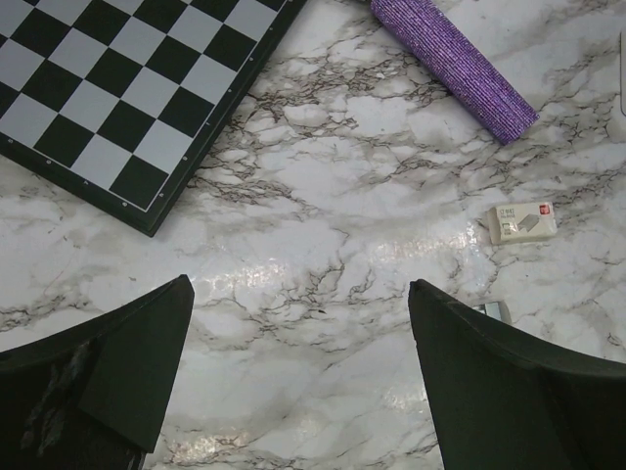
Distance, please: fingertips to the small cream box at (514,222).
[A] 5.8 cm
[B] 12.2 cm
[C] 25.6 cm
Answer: [C] 25.6 cm
